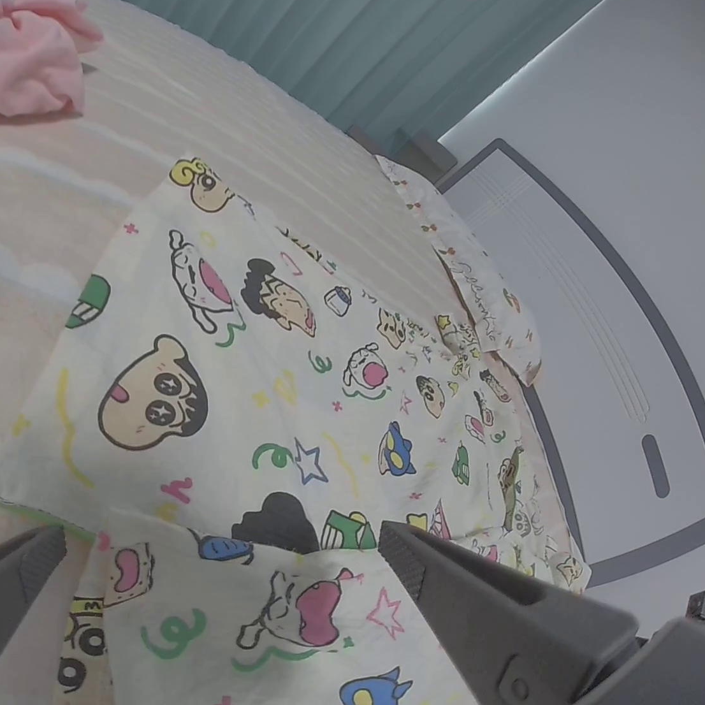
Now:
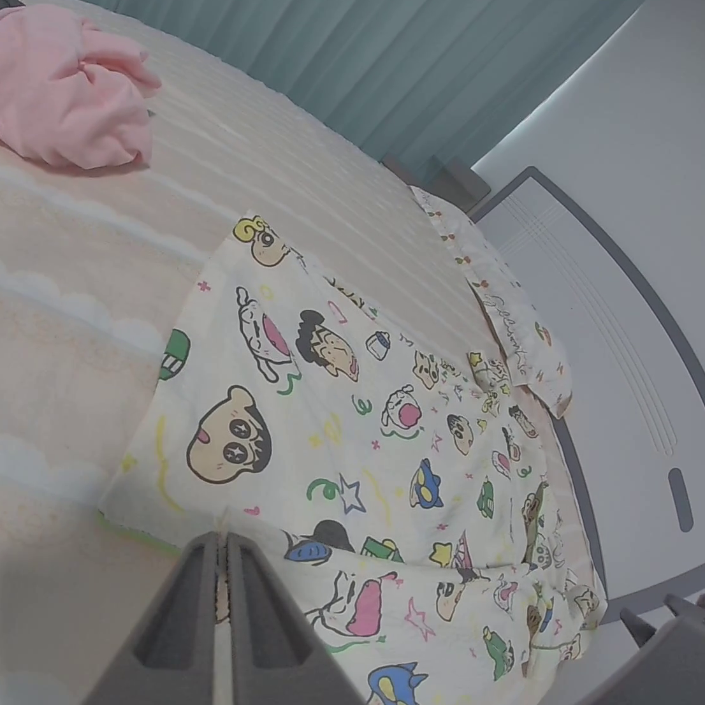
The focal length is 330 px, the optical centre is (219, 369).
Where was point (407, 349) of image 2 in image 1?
[370, 306]
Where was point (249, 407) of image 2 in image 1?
[180, 360]
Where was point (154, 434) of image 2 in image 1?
[57, 391]
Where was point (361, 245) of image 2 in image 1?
[320, 203]
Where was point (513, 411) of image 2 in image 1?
[484, 375]
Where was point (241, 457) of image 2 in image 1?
[168, 418]
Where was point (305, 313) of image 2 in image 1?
[252, 262]
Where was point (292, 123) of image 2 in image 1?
[251, 89]
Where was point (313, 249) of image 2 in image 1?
[266, 201]
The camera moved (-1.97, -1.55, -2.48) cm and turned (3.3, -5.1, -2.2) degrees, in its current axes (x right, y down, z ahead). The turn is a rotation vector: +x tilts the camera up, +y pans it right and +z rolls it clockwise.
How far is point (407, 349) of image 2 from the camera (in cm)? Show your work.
In image 1: (370, 306)
Lens distortion: too large to triangulate
Depth ~ 28.9 cm
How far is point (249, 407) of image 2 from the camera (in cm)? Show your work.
In image 1: (180, 360)
Lens distortion: small
With the camera's turn undone = (180, 360) rotated by (-3.3, 5.1, 2.2) degrees = (210, 378)
Disparity in x = 210 - 249 = -39 px
Pixels from centre = 210 - 219 = -9 px
Depth = (focal length * move right - pixels from centre * move ahead) / disparity = (330 * (-1.97) - (-9) * (-2.48)) / (-39) = (-650.1 - 22.32) / (-39) = -672.42 / (-39) = 17.2 cm
